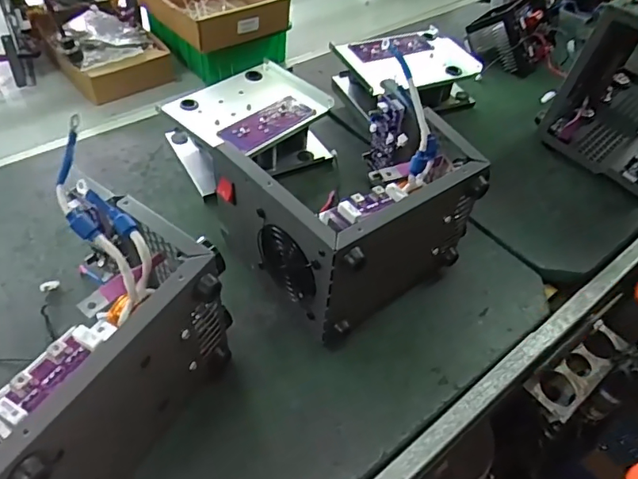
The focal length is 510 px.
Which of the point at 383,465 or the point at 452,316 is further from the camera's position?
the point at 452,316

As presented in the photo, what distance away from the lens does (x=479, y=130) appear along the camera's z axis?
2.641 feet

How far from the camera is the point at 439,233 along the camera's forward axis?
1.814 feet

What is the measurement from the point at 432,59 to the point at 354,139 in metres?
0.205

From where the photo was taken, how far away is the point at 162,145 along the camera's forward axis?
72.2 centimetres

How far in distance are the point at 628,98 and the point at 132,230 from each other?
2.647 ft

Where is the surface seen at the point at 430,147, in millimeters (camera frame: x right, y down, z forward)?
(116, -96, 529)

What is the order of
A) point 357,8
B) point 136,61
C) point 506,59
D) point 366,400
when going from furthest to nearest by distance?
point 357,8 > point 506,59 > point 136,61 > point 366,400

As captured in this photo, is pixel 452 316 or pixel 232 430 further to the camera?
pixel 452 316

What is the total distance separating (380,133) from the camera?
0.640 m

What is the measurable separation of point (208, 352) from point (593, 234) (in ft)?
1.632

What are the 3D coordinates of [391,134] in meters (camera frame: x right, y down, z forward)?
(0.088, -0.127, 0.619)

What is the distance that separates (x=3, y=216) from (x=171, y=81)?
0.351m

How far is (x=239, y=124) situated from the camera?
67.0 centimetres

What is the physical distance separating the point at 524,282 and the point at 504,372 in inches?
5.12

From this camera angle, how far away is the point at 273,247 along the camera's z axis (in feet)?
1.650

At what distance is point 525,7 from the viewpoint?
881 mm

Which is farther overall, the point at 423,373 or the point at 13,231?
the point at 13,231

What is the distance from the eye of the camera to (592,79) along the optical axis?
76.6 centimetres

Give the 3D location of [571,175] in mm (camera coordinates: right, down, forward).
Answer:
(357, -90, 720)

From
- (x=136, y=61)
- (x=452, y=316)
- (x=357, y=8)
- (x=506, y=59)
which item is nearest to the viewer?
(x=452, y=316)

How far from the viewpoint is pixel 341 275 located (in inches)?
17.63

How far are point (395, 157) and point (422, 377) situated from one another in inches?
10.52
